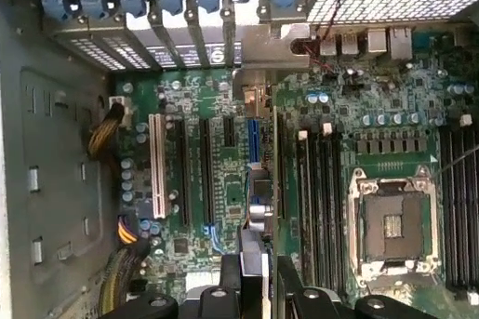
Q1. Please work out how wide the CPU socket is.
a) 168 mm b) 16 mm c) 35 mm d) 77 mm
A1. d)

